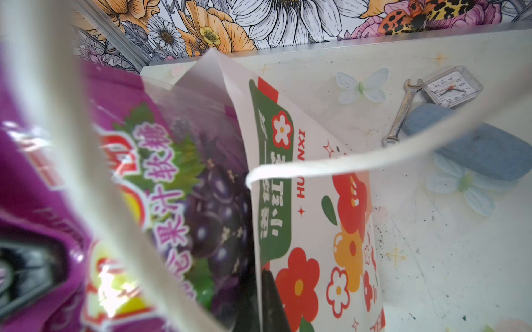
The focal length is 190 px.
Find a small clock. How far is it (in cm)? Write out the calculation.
Position in the image: (453, 88)
Opposite edges: (444, 72), (459, 104)
Span in the image = √((459 − 444)² + (104 − 72)²) = 35 px
Actual span ≈ 6.3 cm
Depth = focal length × actual span / span in the image = 190 × 6.3 / 35 = 34.2 cm
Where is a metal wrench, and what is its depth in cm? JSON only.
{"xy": [390, 140], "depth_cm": 34.8}
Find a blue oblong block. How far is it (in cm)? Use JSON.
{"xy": [475, 149], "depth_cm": 27.6}
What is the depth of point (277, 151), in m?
0.12
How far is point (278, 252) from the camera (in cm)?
10.5
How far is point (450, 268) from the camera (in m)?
0.27
